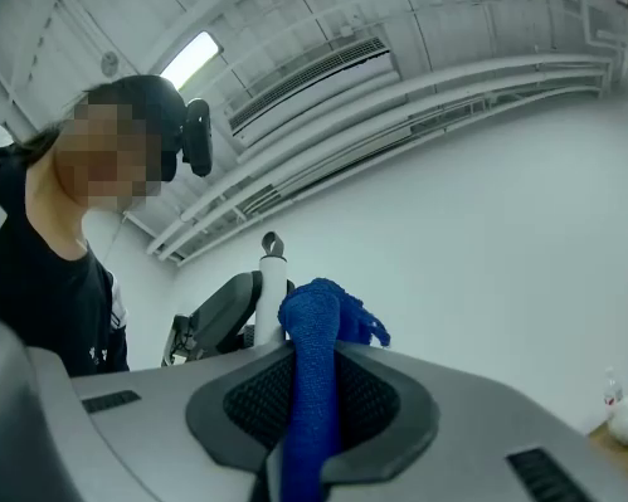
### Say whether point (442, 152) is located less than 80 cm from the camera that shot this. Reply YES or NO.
NO

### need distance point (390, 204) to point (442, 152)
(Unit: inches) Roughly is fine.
25

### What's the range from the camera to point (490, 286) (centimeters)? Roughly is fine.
62

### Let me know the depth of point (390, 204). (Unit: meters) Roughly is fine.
1.16

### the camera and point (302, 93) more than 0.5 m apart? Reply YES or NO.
YES

